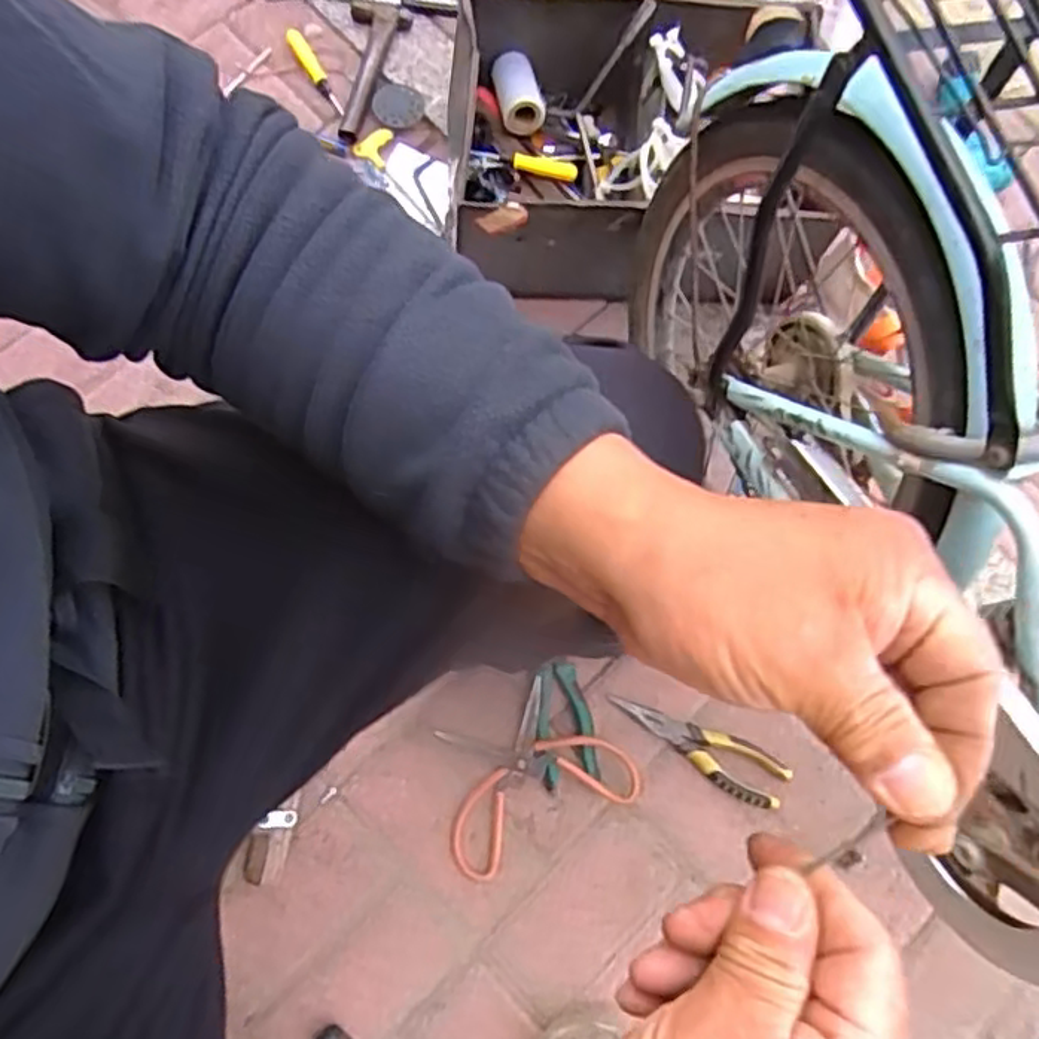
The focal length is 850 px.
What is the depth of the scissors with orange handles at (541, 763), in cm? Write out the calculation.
Edge pixels: (451, 859), (633, 760)
True span parallel to the image plane: about 20.8 cm
Apparent span = sqrt((633 - 451)^2 + (859 - 760)^2) = 207 px
Depth = focal length * true span / apparent span = 850 * 20.8 / 207 = 85.4 cm
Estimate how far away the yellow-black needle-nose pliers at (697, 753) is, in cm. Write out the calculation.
Edge pixels: (611, 702), (778, 797)
True span parallel to the image plane: about 20.0 cm
Apparent span = sqrt((778 - 611)^2 + (797 - 702)^2) = 192 px
Depth = focal length * true span / apparent span = 850 * 20.0 / 192 = 88.5 cm
